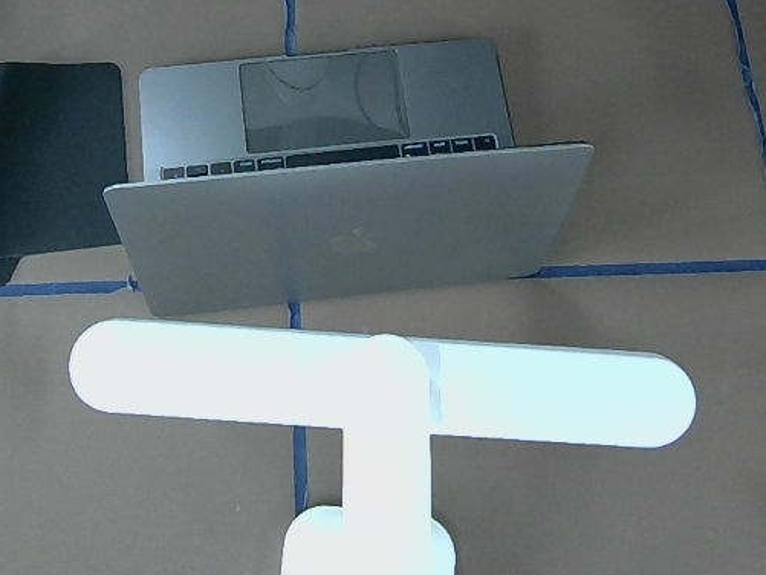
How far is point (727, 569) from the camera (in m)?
0.761
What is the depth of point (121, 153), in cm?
87.4
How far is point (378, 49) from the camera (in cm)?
91.8
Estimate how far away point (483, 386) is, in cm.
46.5
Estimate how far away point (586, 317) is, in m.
0.832
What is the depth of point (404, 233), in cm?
72.8
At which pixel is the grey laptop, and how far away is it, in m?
(271, 182), 0.648 m
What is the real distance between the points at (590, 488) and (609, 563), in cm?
5.3
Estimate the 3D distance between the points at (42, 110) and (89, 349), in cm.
46.2
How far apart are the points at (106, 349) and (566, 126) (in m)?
0.534
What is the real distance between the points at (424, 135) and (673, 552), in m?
0.369
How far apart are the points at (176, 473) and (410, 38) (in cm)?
40.9
